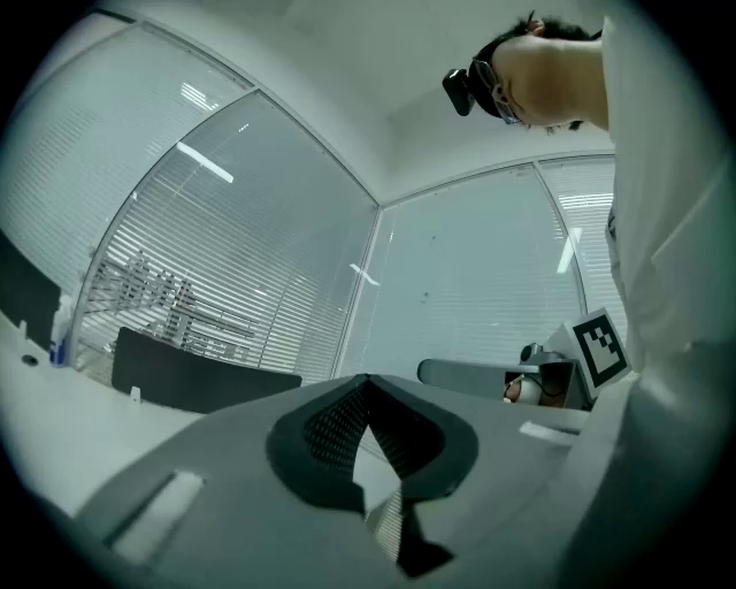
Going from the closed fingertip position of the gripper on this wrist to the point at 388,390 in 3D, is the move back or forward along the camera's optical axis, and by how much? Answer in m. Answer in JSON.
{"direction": "back", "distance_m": 0.027}

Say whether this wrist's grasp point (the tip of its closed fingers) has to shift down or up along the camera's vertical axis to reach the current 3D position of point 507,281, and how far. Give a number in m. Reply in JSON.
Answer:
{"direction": "up", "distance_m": 0.102}

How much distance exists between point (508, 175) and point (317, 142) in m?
1.238

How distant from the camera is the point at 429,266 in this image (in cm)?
90.4

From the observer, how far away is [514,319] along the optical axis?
1.846 ft

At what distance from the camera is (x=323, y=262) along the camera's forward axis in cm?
96.4

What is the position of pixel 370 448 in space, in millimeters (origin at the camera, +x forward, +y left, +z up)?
(673, -14, -750)

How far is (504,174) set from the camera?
2.614 ft

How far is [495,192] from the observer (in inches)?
31.59

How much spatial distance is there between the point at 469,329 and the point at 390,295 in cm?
46.5

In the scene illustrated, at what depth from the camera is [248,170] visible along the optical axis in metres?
0.624

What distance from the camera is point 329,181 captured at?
1003 mm

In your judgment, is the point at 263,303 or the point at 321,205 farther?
the point at 321,205

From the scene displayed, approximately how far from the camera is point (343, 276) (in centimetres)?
107.5

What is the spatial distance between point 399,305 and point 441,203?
74.1 cm

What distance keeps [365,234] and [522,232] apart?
98.1cm

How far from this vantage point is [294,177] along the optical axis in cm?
81.8

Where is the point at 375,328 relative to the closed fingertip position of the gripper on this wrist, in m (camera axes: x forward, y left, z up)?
(0.846, -0.033, -0.146)

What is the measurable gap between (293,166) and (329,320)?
35.72 inches

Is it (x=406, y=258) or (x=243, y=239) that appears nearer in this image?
(x=243, y=239)

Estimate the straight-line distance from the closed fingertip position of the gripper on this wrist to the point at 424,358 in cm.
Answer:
71.2

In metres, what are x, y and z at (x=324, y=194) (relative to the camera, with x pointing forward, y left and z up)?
(0.974, 0.266, 0.604)

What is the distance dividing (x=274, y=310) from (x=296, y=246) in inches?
13.17

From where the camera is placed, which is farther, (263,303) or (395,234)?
(395,234)

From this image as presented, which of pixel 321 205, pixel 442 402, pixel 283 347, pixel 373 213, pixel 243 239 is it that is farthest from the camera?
pixel 373 213

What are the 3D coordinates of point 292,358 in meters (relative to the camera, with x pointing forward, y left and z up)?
(0.787, 0.371, -0.324)

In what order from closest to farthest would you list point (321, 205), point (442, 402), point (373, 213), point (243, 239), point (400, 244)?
point (442, 402) < point (243, 239) < point (321, 205) < point (400, 244) < point (373, 213)
